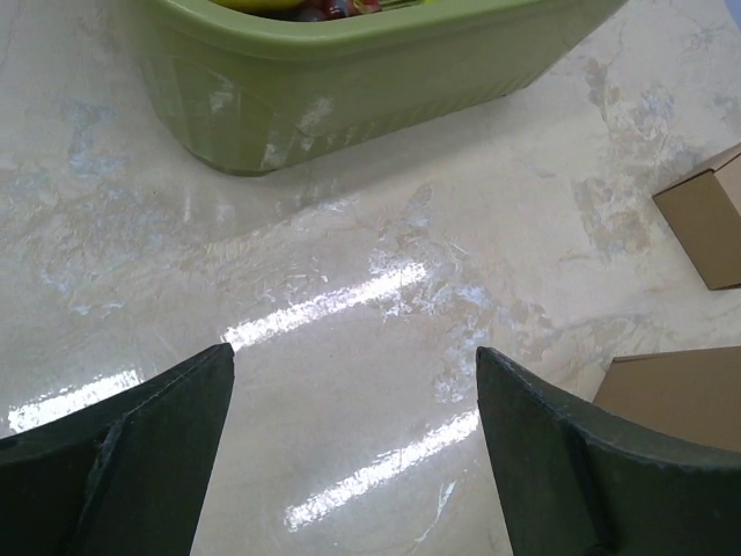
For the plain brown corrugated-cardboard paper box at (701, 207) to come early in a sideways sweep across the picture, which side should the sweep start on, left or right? right
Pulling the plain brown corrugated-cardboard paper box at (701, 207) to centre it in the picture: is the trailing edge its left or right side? right
